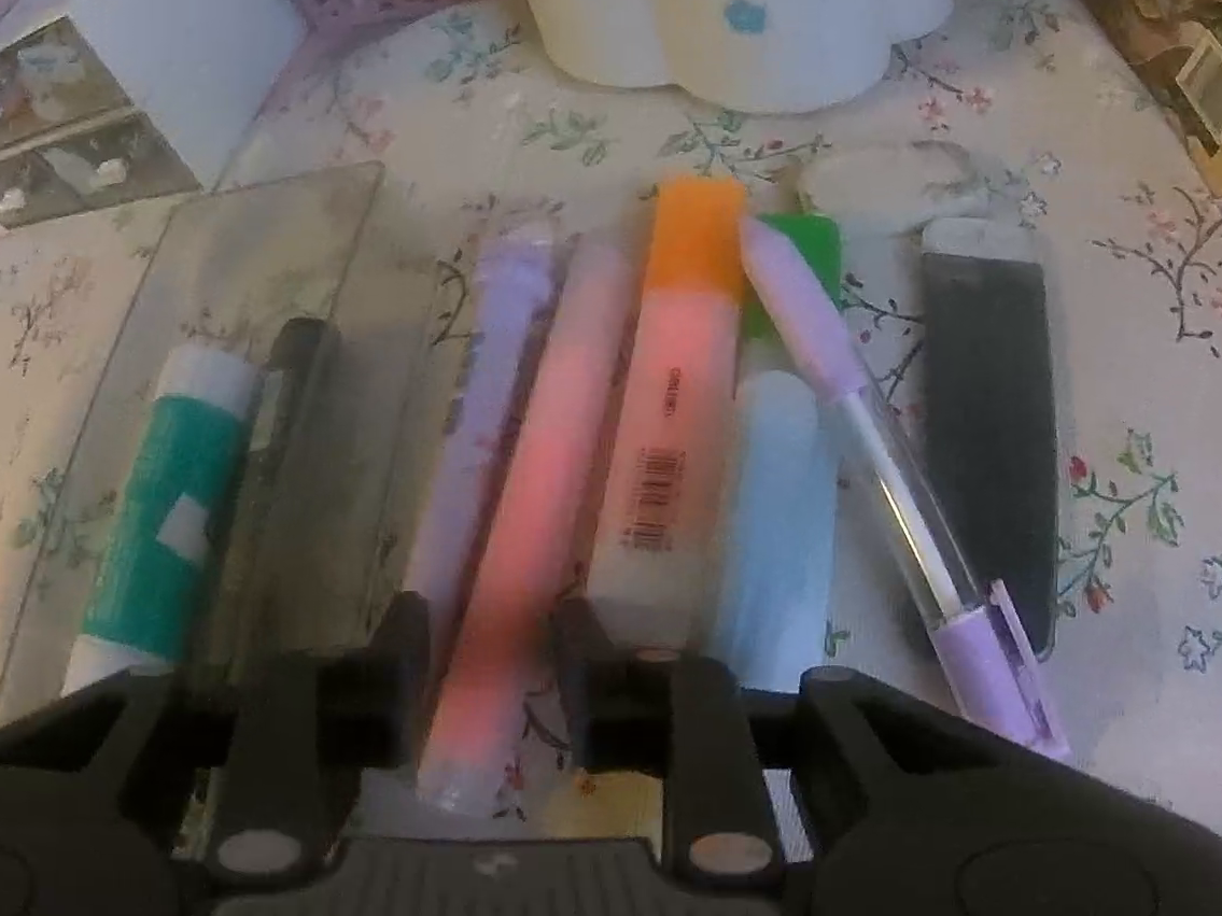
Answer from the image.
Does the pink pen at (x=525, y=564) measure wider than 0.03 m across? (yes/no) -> No
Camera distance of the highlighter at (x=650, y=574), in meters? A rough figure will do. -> Around 0.15 m.
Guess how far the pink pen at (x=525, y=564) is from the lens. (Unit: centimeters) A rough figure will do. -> 16 cm or so.
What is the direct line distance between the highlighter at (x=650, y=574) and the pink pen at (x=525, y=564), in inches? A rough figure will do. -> About 1 in apart.
